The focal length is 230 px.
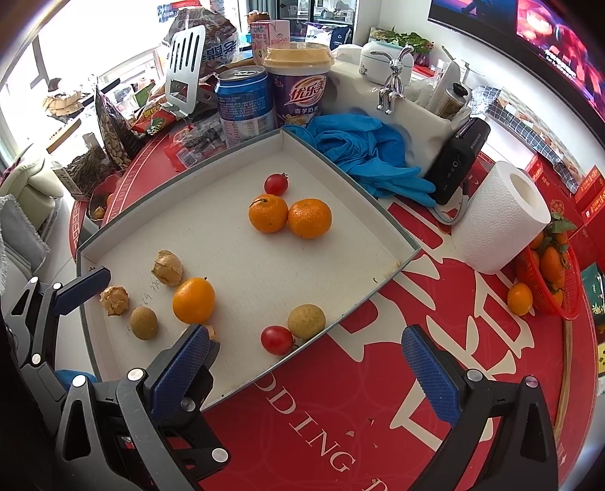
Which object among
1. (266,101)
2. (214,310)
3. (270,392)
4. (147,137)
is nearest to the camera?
(270,392)

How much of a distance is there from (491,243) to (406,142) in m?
0.141

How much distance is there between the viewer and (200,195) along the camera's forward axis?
237mm

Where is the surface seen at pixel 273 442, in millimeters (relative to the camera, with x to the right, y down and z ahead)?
(-24, 139, 134)

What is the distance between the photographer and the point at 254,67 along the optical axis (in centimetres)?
19.5

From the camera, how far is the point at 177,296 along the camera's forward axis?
0.154 meters

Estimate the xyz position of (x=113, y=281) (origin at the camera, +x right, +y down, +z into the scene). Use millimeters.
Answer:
(-205, 25, 186)

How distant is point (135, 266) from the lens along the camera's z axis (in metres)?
0.195

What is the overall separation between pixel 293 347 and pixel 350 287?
6.9cm

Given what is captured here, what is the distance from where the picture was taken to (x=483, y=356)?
163mm

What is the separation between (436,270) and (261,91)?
25.6 centimetres

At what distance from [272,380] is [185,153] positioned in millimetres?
287

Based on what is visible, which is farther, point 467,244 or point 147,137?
point 147,137

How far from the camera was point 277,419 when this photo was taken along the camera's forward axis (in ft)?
0.472

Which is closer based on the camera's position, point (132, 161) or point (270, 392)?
point (270, 392)

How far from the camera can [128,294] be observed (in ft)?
0.594

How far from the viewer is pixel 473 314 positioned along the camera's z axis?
0.183 meters

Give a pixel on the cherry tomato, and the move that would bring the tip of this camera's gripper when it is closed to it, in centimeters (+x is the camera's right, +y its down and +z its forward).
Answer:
(277,340), offset (-2.0, 2.1, 2.6)
